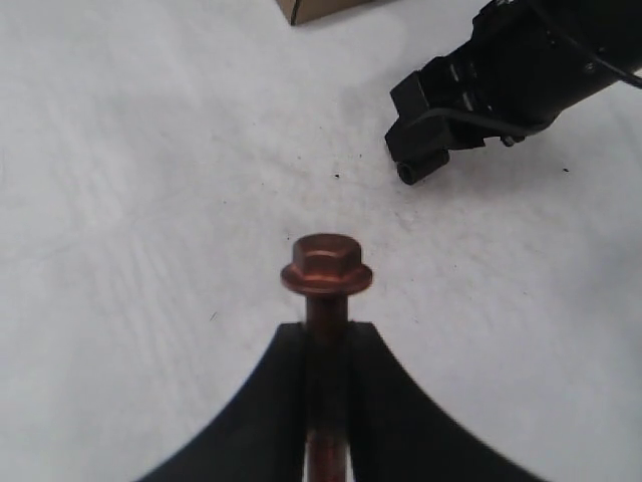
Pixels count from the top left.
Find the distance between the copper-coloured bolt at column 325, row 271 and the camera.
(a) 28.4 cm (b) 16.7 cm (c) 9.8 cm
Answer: (c)
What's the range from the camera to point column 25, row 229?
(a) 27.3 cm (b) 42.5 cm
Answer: (a)
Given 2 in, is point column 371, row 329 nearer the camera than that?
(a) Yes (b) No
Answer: (b)
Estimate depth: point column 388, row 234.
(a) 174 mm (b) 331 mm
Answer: (b)
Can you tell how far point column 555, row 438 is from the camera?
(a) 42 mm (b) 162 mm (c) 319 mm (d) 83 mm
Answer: (c)
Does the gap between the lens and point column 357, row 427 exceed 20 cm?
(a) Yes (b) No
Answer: (b)
